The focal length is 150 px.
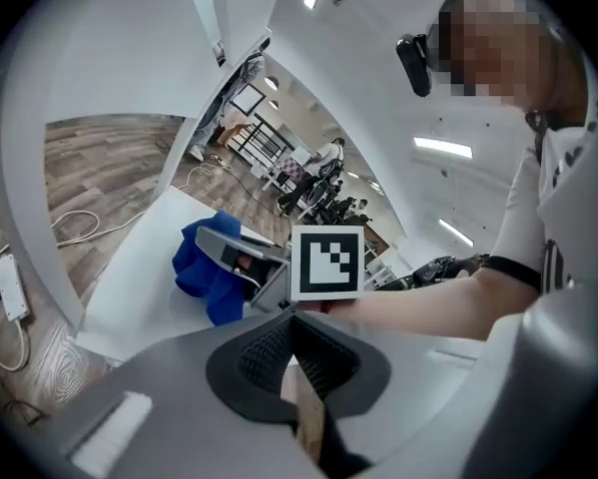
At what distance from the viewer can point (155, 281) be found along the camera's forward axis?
0.167 meters

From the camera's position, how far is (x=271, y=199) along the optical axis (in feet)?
8.252

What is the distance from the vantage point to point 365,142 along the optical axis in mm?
3207

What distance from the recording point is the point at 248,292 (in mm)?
166

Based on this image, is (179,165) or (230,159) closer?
(179,165)

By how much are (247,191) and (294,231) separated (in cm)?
204.4

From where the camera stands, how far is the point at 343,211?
3577 millimetres

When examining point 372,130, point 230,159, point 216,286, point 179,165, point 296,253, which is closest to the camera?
point 296,253

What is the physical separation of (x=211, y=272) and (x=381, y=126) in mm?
4541

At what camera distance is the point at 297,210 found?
3584 millimetres

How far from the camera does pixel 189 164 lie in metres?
1.244

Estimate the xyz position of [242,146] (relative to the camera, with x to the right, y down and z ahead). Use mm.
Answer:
(-1219, -2048, 2901)

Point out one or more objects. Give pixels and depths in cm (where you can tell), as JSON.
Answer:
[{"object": "cloth", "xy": [201, 275], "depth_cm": 16.7}, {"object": "seat", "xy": [136, 285]}]

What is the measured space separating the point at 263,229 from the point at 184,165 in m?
1.044

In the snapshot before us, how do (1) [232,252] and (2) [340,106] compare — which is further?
(2) [340,106]

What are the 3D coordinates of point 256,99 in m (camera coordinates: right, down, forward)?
(-0.636, -2.199, 1.814)

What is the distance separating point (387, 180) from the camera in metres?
3.883

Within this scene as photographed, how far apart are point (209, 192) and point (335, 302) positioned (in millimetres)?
1458
